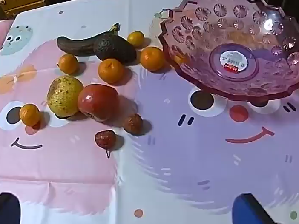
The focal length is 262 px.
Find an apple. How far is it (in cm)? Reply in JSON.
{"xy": [99, 101], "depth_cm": 40.1}
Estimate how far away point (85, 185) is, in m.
0.395
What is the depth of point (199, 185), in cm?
36.2
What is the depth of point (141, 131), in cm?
42.4
